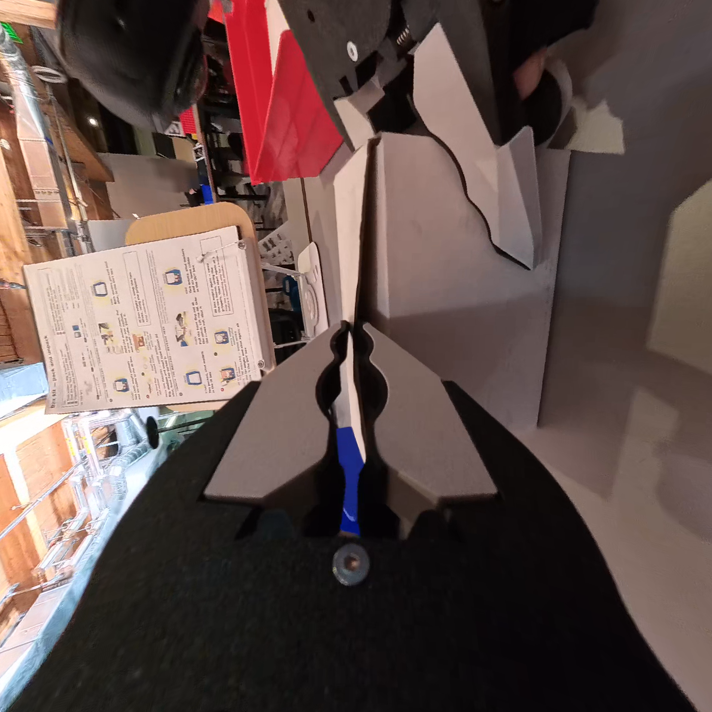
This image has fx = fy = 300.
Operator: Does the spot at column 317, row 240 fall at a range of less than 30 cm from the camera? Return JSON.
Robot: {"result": false}
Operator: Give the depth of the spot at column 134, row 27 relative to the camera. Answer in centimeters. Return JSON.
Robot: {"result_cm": 7.4}
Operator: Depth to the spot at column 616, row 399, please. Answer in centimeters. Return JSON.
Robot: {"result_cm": 14.9}
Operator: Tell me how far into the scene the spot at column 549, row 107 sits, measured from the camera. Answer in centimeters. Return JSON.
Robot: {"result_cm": 11.9}
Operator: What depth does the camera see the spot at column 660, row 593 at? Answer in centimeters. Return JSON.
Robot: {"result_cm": 14.5}
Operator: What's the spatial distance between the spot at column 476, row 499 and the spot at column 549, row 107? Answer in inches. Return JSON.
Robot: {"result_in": 5.9}
